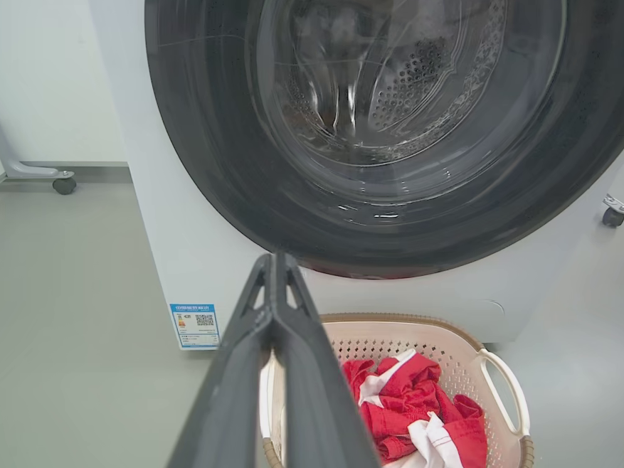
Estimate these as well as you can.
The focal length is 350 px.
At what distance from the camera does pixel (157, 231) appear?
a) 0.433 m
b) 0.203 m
a) 0.433 m
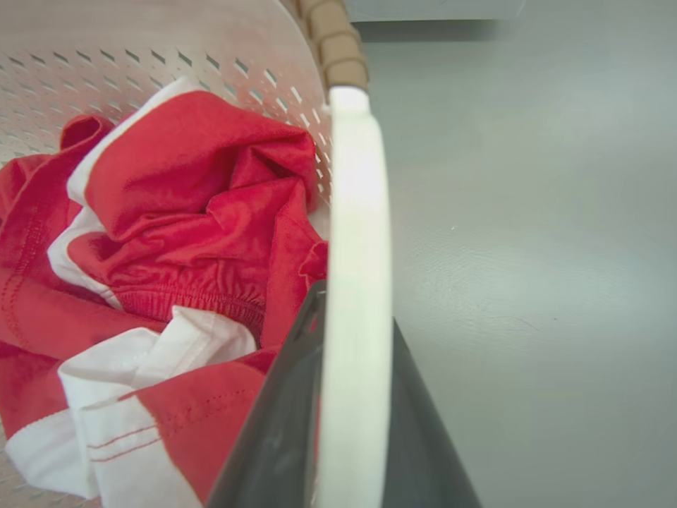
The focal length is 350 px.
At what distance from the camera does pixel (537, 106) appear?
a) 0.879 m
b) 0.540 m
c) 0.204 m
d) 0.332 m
c) 0.204 m
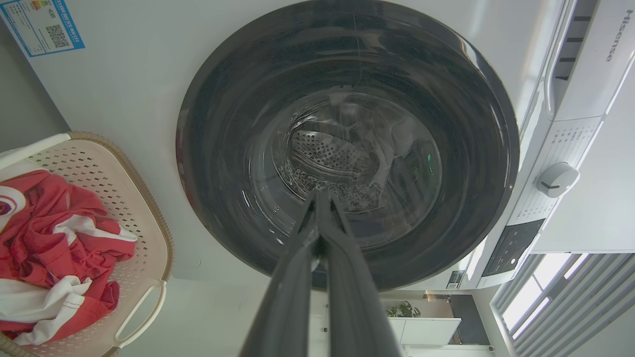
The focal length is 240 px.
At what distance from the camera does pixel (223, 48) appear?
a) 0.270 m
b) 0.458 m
a) 0.270 m
